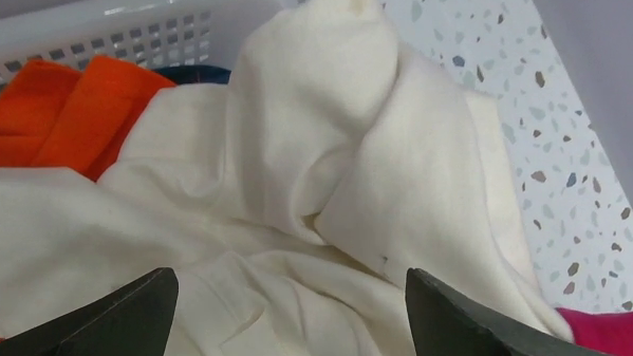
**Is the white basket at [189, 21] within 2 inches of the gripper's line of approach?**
No

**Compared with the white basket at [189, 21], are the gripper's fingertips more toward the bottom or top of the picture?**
The gripper's fingertips are nearer the bottom of the picture than the white basket at [189, 21].

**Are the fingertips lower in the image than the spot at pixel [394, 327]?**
No.

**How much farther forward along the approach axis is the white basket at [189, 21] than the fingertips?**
161 millimeters ahead.

